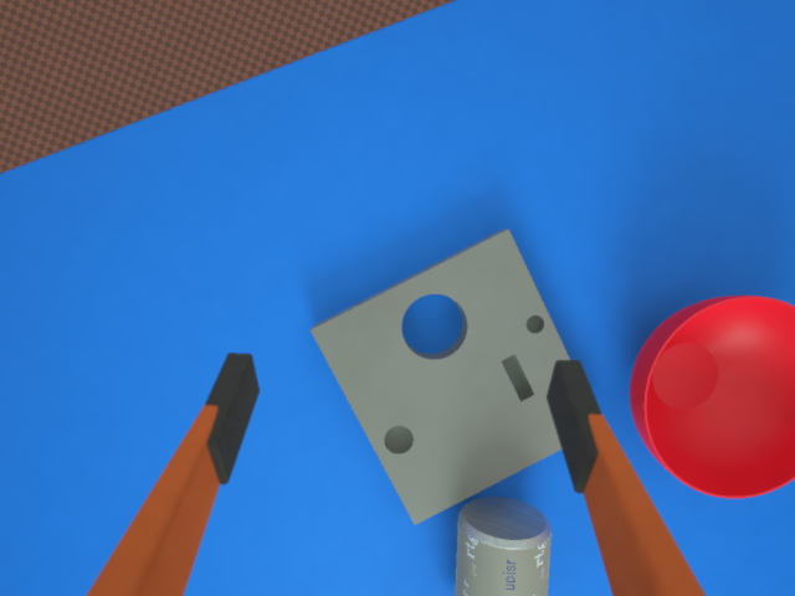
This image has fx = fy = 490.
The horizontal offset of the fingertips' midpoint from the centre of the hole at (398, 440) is 12.1 centimeters.
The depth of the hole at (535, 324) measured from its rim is 1.1 centimeters.
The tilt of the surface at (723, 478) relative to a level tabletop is 74°.
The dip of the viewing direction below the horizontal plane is 83°.
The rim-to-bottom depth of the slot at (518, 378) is 1.5 centimeters.
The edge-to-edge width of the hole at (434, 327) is 5.4 centimeters.
